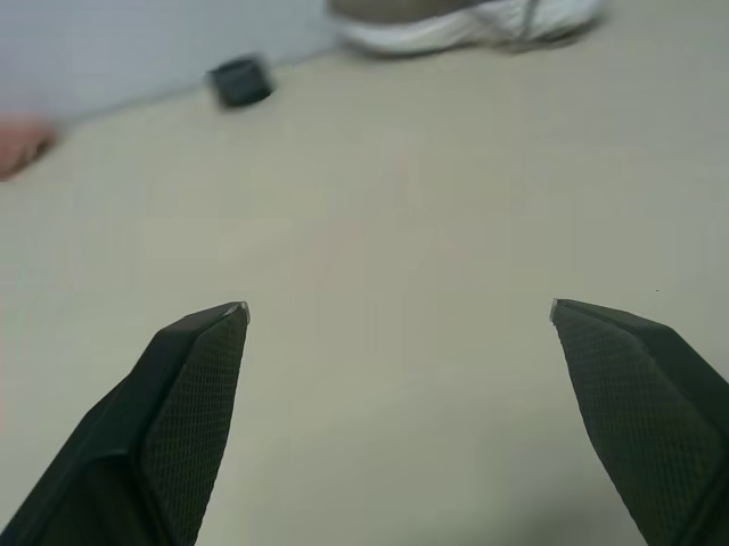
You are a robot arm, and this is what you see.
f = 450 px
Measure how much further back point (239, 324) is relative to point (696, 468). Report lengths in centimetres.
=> 3.7
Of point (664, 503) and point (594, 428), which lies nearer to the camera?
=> point (664, 503)
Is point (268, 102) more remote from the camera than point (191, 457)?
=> yes
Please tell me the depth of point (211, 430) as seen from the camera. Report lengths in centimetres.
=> 7.9
